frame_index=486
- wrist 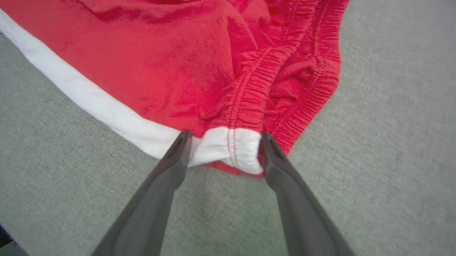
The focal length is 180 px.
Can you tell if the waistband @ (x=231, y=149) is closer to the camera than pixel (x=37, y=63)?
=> yes
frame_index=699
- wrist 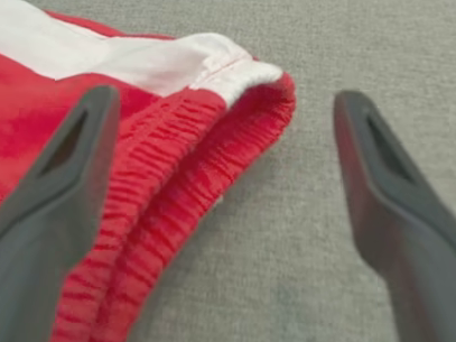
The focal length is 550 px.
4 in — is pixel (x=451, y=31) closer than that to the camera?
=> no
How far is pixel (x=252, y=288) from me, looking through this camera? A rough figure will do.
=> roughly 6 in
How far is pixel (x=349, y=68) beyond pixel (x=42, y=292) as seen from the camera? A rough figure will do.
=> roughly 5 in
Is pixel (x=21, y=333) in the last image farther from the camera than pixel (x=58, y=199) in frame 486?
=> no
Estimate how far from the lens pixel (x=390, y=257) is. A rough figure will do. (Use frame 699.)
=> roughly 3 in
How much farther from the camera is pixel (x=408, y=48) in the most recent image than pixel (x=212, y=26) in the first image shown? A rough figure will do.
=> 4 in
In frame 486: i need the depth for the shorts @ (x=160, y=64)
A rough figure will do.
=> roughly 5 in
